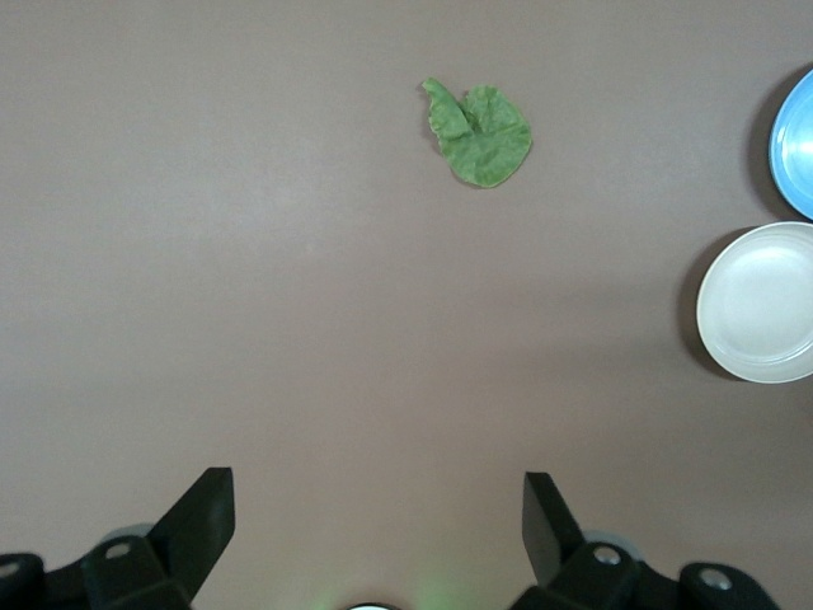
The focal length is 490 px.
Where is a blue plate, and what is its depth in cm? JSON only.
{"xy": [792, 136], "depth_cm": 57.5}
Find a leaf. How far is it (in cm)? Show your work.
Location: (484, 134)
Edge pixels: (440, 146), (510, 101)
Span in pixels = √((510 − 440)² + (146 − 101)²) = 83 px
Physical span ≈ 9.7 cm
Distance = focal length × physical span / span in pixels = 490 × 9.7 / 83 = 57.3 cm
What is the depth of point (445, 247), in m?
0.62
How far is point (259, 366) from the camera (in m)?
0.65
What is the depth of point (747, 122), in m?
0.58
